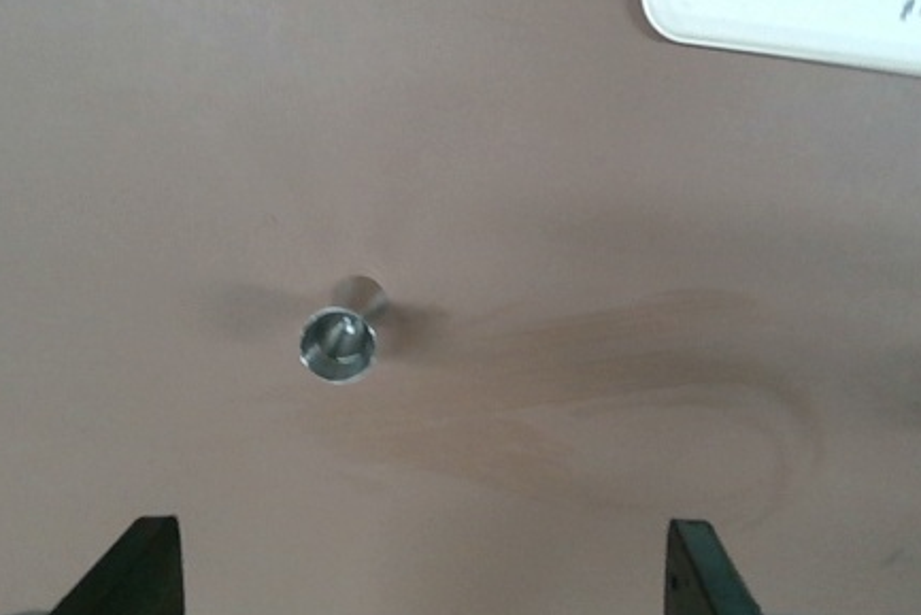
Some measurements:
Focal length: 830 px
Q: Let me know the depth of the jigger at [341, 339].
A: 51.9 cm
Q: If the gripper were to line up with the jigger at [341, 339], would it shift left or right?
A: left
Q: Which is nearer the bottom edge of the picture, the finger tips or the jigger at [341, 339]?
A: the finger tips
